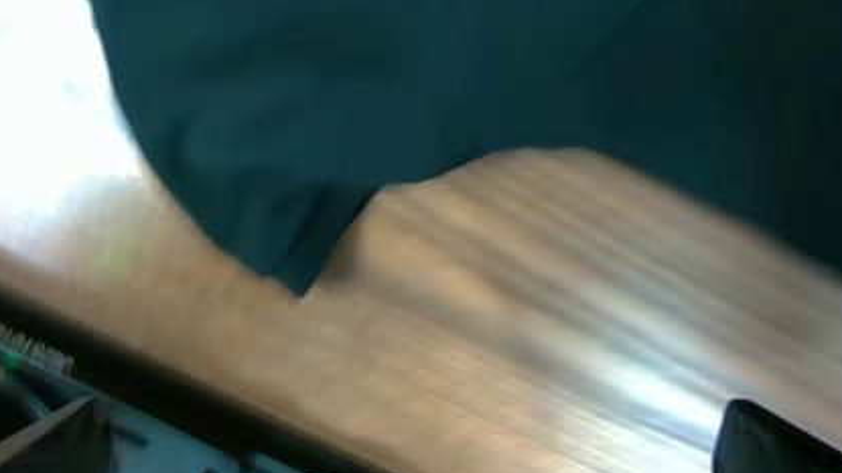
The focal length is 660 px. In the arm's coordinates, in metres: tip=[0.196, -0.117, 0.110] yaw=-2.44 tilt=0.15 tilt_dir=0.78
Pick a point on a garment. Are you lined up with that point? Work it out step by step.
Garment: at (749, 13)
Going straight down, the gripper lands at: (475, 147)
Offset right in the image ≈ 0.067 m
Offset up in the image ≈ 0.042 m
Image right, in the arm's axes = (cos(yaw), sin(yaw)) = (cos(-2.44), sin(-2.44)) = (-0.764, -0.645)
Image up, in the arm's axes = (-sin(yaw), cos(yaw)) = (0.645, -0.764)
Move = offset right × image right + offset up × image up = 0.067 × (-0.764, -0.645) + 0.042 × (0.645, -0.764) = (-0.024, -0.075) m
Target = tip + move = (0.196, -0.117) + (-0.024, -0.075) = (0.172, -0.192) m
Distance to move = √((-0.024)² + (-0.075)²) = 0.079 m
Lined up (within 0.02 m)? 0.079 ≥ 0.02, so no
